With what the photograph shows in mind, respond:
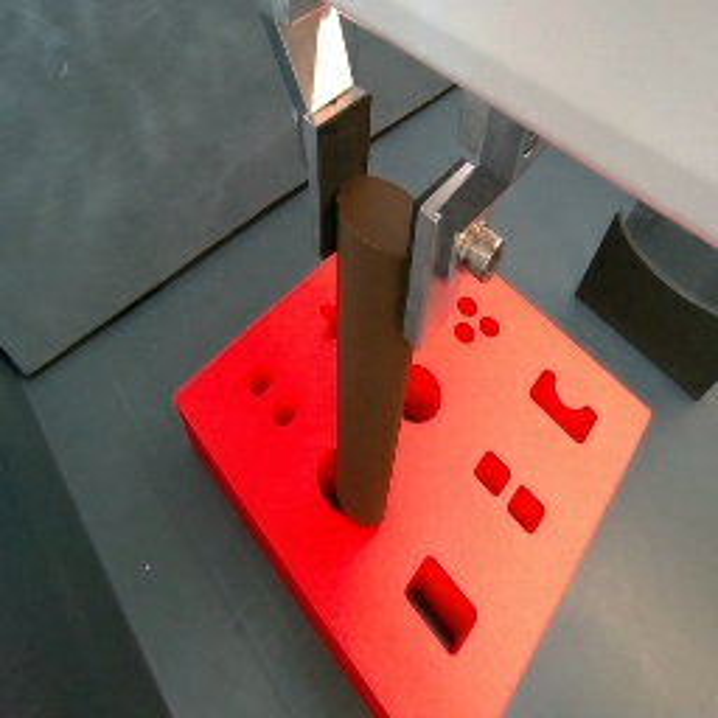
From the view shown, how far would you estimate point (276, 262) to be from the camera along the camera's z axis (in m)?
0.411

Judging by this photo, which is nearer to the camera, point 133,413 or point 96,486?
point 96,486

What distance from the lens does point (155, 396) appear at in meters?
0.341

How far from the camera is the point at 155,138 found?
372 mm

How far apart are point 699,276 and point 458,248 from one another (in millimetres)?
419

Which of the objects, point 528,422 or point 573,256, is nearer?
point 528,422

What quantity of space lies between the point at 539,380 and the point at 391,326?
208 mm

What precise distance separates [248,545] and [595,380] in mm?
256

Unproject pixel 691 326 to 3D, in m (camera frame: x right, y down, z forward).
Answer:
(0.271, -0.021, 0.346)

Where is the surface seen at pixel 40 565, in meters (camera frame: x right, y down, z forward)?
(-0.161, 0.079, 0.226)

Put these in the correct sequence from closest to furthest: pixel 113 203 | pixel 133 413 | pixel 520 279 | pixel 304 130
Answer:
pixel 304 130 < pixel 133 413 < pixel 113 203 < pixel 520 279

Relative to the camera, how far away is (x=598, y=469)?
277mm

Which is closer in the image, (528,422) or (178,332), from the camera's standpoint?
(528,422)

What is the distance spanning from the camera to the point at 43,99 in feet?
1.072

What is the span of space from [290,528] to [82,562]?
0.434ft

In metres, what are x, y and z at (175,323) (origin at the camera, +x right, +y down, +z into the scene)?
(-0.149, -0.024, 0.373)

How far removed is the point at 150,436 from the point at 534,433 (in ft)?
0.894

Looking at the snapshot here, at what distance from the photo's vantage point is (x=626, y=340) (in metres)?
0.390

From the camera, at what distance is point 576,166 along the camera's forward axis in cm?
50.4

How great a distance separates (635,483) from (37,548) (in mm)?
394

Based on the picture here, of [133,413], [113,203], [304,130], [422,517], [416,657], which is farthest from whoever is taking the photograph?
[113,203]

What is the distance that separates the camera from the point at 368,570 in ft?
0.796

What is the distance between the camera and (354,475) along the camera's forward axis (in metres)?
0.220
